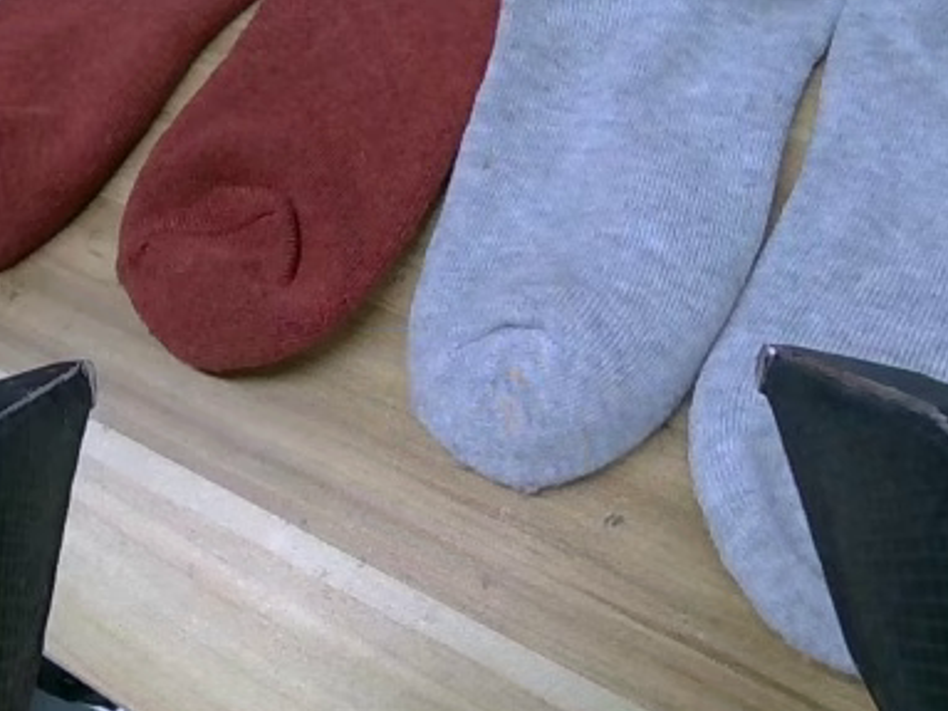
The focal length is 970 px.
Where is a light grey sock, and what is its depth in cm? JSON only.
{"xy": [669, 13], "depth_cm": 24.4}
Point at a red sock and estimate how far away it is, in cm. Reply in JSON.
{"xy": [293, 177], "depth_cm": 25.0}
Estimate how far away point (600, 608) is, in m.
0.199
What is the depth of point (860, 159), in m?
0.215
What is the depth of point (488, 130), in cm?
24.2
